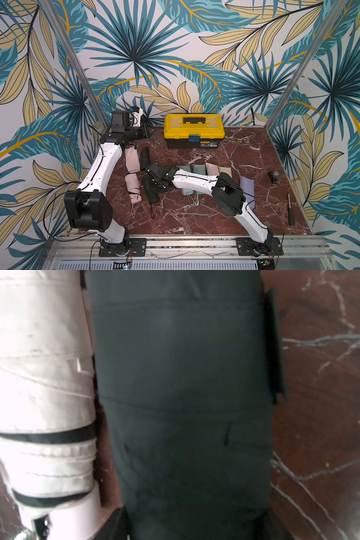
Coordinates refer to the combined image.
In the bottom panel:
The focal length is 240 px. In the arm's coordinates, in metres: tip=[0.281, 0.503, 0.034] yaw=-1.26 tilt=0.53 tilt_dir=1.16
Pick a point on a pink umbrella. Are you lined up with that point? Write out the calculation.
Pink umbrella: pixel (14, 338)
Where the gripper would land: (208, 492)
Offset right in the image ≈ -0.068 m
Offset up in the image ≈ 0.066 m
Image right, in the arm's axes = (cos(yaw), sin(yaw)) = (cos(-1.26), sin(-1.26)) = (0.306, -0.952)
Image up, in the arm's axes = (-sin(yaw), cos(yaw)) = (0.952, 0.306)
Move = offset right × image right + offset up × image up = -0.068 × (0.306, -0.952) + 0.066 × (0.952, 0.306) = (0.042, 0.085) m
New position = tip + move = (0.281, 0.503) + (0.042, 0.085) = (0.323, 0.588) m
Length of the move = √(0.042² + 0.085²) = 0.095 m
Lined up (within 0.02 m)? 0.095 ≥ 0.02, so no
